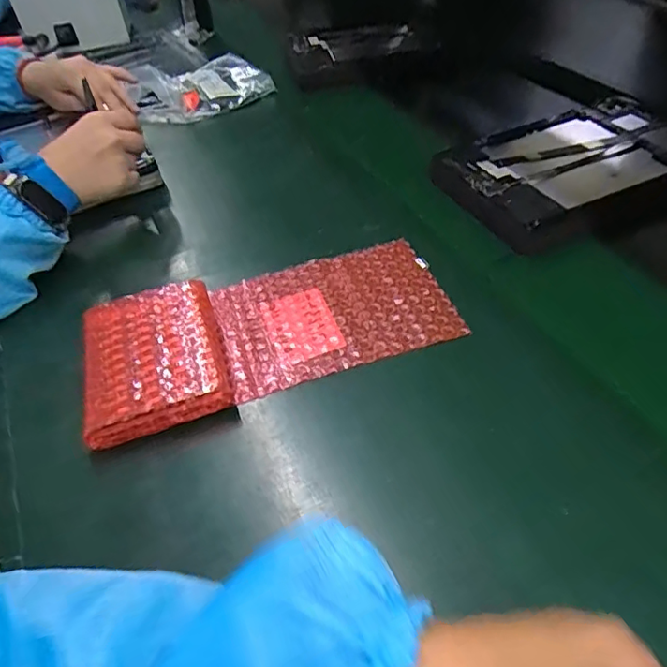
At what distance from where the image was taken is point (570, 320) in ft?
1.398

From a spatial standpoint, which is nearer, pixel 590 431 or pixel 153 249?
pixel 590 431

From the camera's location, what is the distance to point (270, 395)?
1.272 feet

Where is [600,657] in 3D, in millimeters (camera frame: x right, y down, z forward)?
(92, 111, 191)

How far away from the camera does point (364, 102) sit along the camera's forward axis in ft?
2.826

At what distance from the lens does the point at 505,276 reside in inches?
17.98

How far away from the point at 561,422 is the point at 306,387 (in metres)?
0.171

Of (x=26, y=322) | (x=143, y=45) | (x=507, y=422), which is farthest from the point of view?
(x=143, y=45)

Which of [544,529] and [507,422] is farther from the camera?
[507,422]

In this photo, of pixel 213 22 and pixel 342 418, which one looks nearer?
pixel 342 418

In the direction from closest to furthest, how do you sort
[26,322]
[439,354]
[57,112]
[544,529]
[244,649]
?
[244,649] → [544,529] → [439,354] → [26,322] → [57,112]

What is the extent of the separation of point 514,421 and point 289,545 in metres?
0.201

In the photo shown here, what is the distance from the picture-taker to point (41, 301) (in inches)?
19.40

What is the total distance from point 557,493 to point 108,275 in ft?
1.416

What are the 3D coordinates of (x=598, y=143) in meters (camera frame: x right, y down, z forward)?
(0.266, -0.191, 0.558)

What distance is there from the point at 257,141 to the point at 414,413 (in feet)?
1.437

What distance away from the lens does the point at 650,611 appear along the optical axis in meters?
0.290

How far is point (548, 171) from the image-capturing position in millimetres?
527

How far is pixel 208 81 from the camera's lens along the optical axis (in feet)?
2.629

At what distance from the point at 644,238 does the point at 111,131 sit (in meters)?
0.511

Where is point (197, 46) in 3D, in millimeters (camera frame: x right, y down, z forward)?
(-240, -506, 980)

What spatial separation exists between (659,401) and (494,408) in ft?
0.410

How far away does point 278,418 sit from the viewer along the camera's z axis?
0.374 meters
